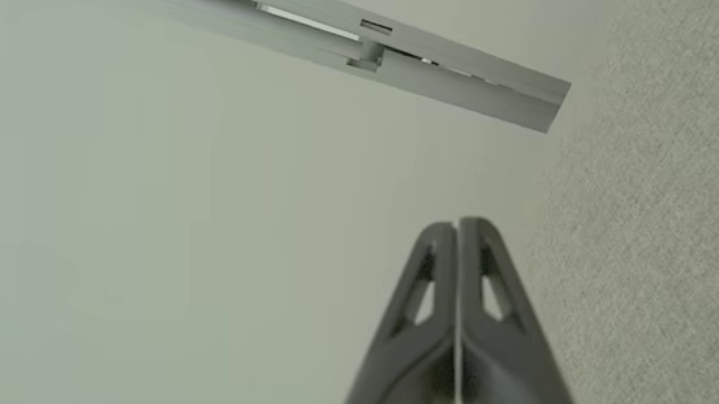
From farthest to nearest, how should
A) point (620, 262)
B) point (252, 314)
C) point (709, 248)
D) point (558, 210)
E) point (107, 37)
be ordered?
point (252, 314)
point (107, 37)
point (558, 210)
point (620, 262)
point (709, 248)

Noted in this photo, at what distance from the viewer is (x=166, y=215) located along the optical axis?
2.974 ft

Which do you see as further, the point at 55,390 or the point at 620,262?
the point at 55,390

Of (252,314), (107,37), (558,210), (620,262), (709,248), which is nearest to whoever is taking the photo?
(709,248)

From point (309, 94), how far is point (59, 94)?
0.30m

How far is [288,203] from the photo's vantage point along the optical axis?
0.88 meters

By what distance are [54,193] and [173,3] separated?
330 mm

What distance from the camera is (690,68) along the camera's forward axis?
0.884 ft

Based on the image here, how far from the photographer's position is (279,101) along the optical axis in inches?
31.50

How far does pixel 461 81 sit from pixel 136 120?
40.6cm

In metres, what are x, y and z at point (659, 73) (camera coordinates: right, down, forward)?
(0.146, -0.063, 0.297)

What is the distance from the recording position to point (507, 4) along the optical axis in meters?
0.70

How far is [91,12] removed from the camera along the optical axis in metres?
0.76

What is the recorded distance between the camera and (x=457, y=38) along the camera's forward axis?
2.382 feet

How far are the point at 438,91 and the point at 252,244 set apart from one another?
0.34 meters

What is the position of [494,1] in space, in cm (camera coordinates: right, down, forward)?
(15.1, -22.3, 70.0)

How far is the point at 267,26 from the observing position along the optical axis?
0.75 metres

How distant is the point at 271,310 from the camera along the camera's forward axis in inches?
39.01

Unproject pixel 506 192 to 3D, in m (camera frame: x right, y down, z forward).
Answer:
(0.196, -0.013, 0.841)

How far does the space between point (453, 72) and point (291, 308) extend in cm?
44.4

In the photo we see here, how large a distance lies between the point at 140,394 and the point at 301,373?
0.899 ft

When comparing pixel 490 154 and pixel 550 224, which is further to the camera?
pixel 490 154

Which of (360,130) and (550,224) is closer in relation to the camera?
(550,224)
